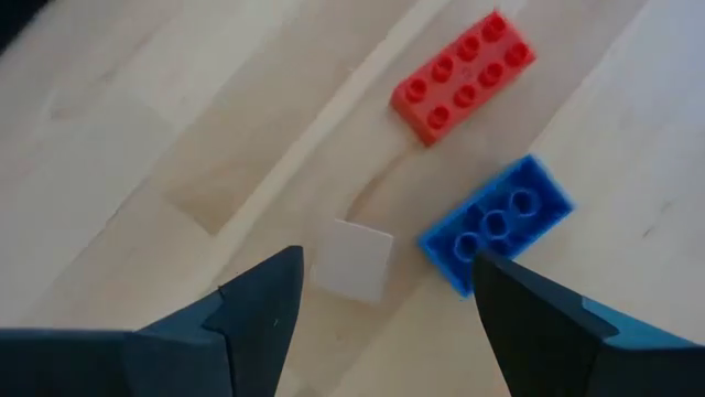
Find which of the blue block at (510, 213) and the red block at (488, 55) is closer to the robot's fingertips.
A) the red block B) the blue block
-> B) the blue block
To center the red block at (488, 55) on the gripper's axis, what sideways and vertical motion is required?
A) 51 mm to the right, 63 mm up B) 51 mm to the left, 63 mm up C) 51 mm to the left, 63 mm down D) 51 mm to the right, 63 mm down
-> A) 51 mm to the right, 63 mm up
